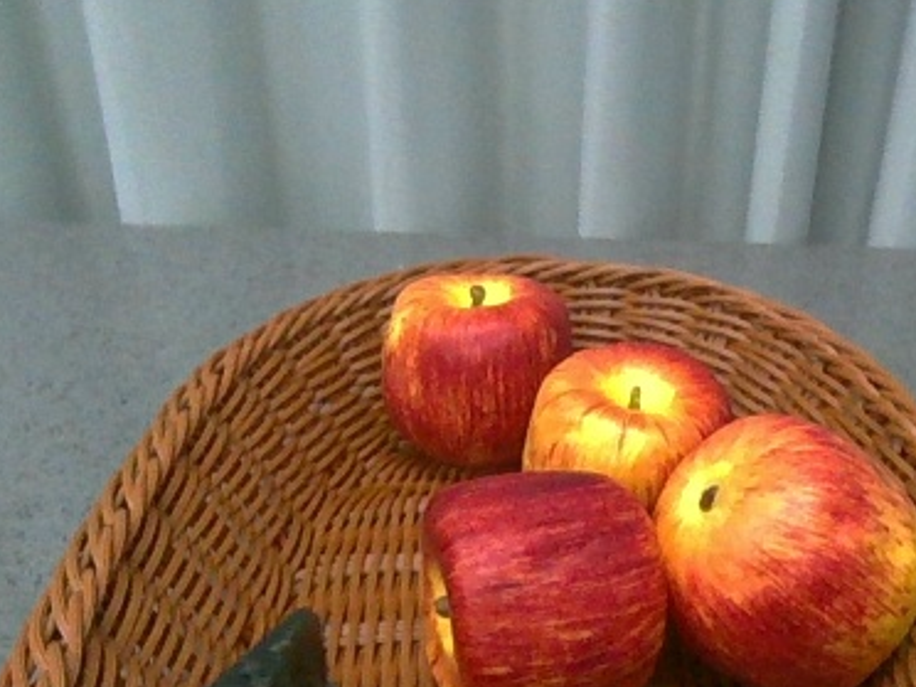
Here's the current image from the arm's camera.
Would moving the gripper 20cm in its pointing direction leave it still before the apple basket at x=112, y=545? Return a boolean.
False

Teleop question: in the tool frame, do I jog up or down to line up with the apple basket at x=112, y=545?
It's down.

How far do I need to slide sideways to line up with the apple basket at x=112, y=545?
About 12.5cm to the left, I think.

